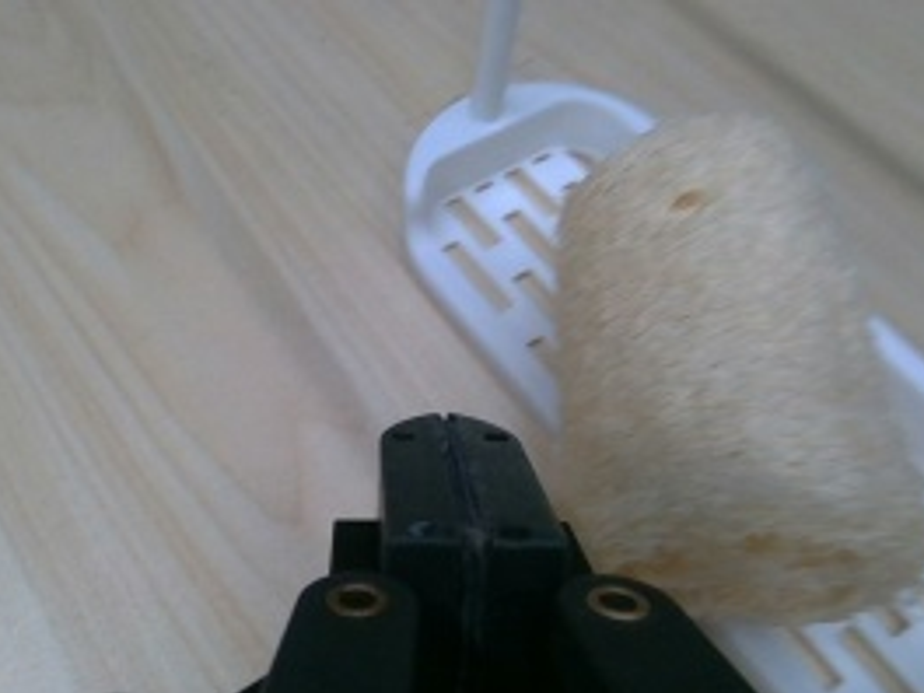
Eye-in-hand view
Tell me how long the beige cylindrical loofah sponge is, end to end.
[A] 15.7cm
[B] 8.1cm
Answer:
[B] 8.1cm
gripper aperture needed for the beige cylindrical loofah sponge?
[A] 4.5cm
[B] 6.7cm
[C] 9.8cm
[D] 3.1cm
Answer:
[A] 4.5cm
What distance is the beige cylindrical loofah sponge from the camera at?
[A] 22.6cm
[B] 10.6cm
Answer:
[B] 10.6cm
